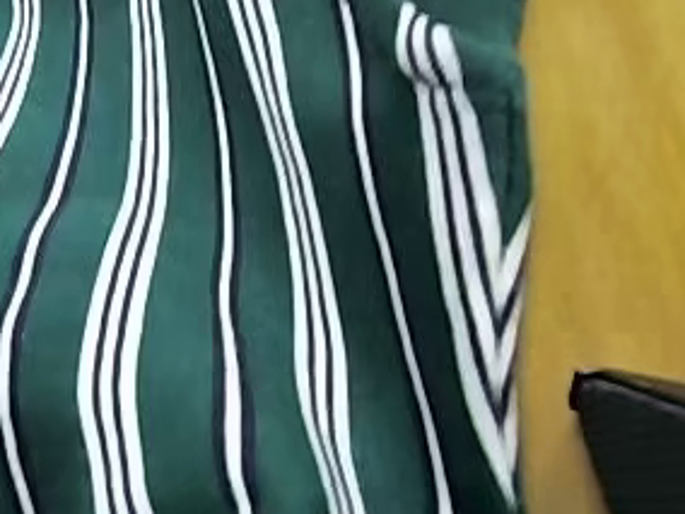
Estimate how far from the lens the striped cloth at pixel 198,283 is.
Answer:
12.9 centimetres.
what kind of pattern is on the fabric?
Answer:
it has white and dark stripes running roughly lengthwise, some single and some in groups.
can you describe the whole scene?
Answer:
a piece of green striped fabric fills most of the view, with its edge folded over near the upper right. it's lying on a plain yellow-brown surface. a black object pokes in at the bottom right corner, possibly part of the gripper.
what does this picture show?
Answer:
a green fabric item with white and dark stripes lies on a yellowish surface, with part of a black object at the lower right.
